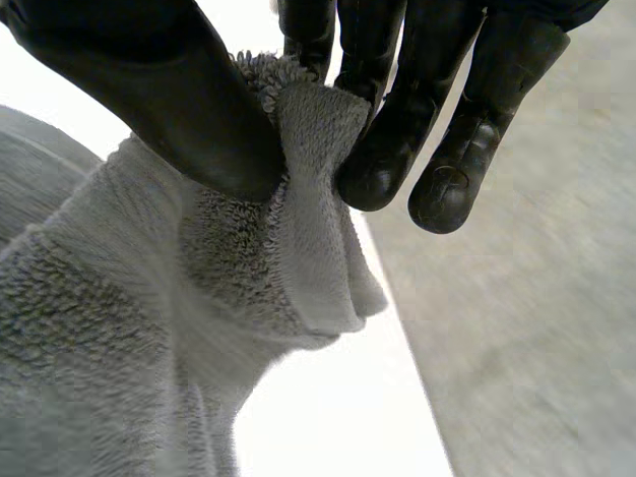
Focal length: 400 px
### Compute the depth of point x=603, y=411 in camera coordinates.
roughly 49.1 centimeters

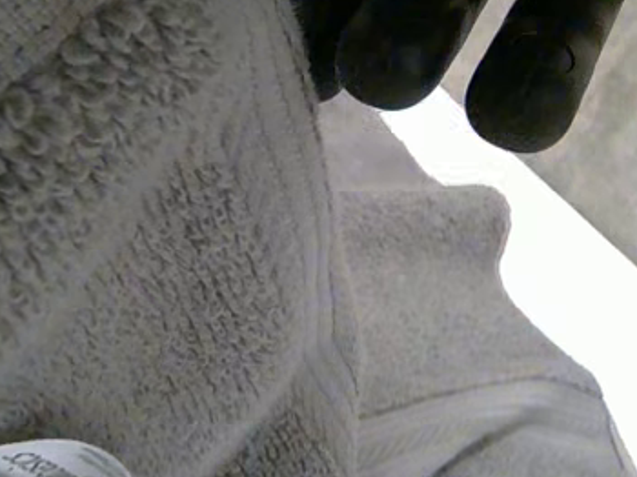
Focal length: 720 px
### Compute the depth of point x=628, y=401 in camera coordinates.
roughly 45.8 centimeters

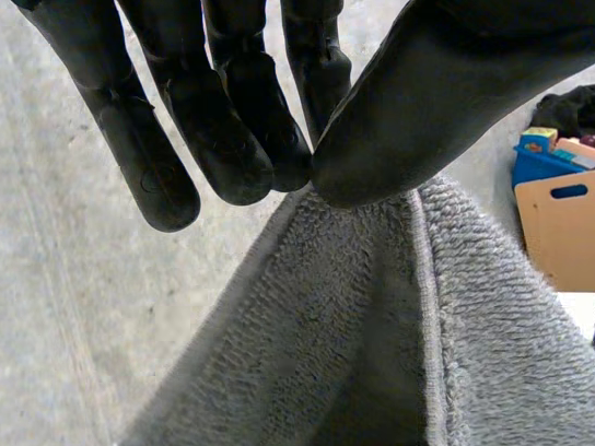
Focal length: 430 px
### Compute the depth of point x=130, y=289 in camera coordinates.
roughly 60.1 centimeters

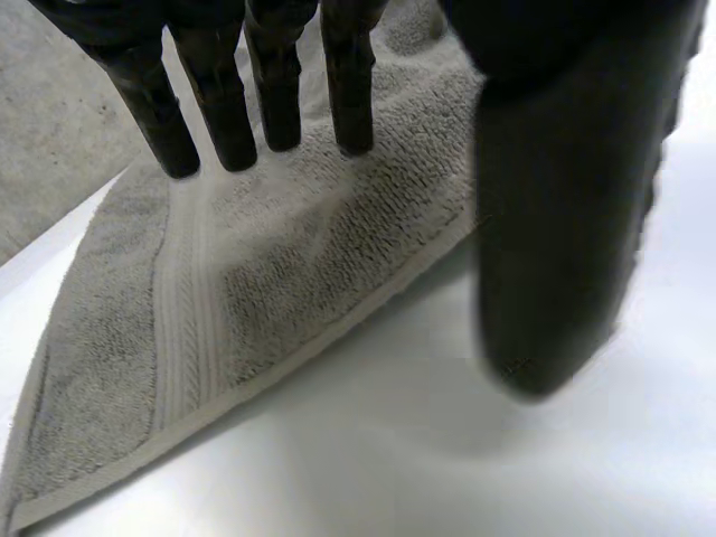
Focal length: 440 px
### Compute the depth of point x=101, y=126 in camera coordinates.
roughly 60.5 centimeters

